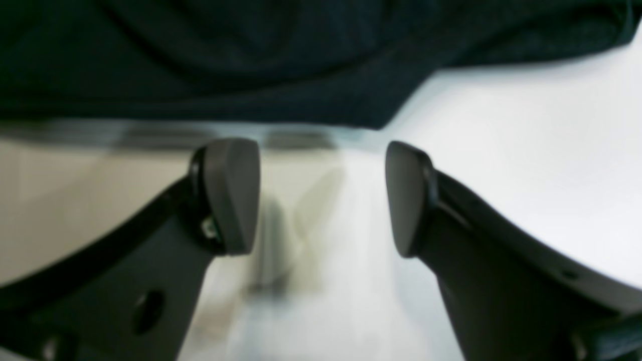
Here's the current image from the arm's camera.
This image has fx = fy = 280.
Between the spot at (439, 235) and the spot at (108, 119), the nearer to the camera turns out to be the spot at (439, 235).
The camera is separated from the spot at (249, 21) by 14.1 cm.
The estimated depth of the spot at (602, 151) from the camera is 13.4 cm.
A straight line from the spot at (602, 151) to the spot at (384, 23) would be 12.5 cm long.
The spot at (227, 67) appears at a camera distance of 13.9 cm.
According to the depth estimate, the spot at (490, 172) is 13.5 cm from the camera.
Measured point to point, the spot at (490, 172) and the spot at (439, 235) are 8.0 cm apart.
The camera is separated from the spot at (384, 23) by 13.9 cm.
